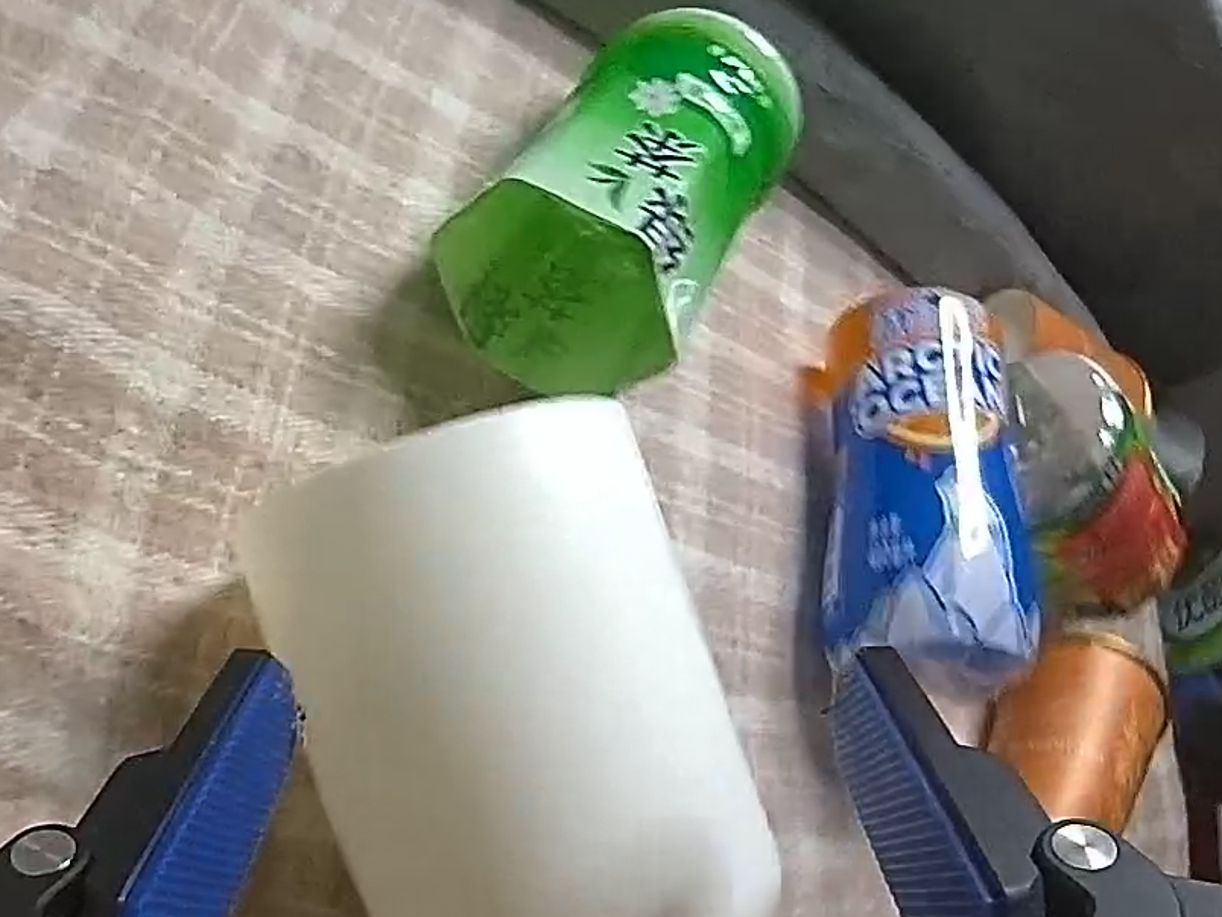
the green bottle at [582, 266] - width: 52 millimetres
